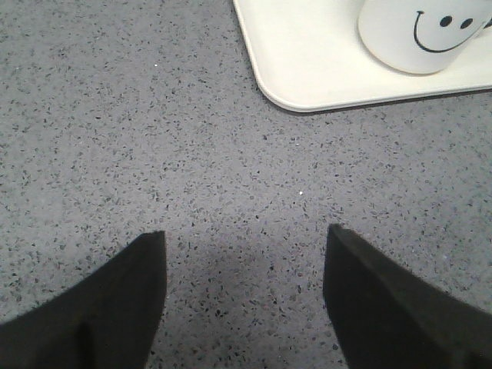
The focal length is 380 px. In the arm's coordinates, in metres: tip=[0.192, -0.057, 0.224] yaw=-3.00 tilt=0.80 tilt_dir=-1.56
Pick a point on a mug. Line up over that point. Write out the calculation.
Mug: pixel (416, 36)
Going straight down, the gripper lands at: (212, 307)
Gap right in the image ≈ 0.134 m
Gap up in the image ≈ 0.188 m
Image right, in the arm's axes = (cos(yaw), sin(yaw)) = (cos(-3.00), sin(-3.00)) = (-0.990, -0.141)
Image up, in the arm's axes = (-sin(yaw), cos(yaw)) = (0.141, -0.990)
Move = gap right × image right + gap up × image up = 0.134 × (-0.990, -0.141) + 0.188 × (0.141, -0.990) = (-0.106, -0.205) m
New position = tip + move = (0.192, -0.057) + (-0.106, -0.205) = (0.086, -0.262) m
Distance to move = √((-0.106)² + (-0.205)²) = 0.231 m
Lined up to begin with (within 0.02 m)? 0.231 ≥ 0.02, so no
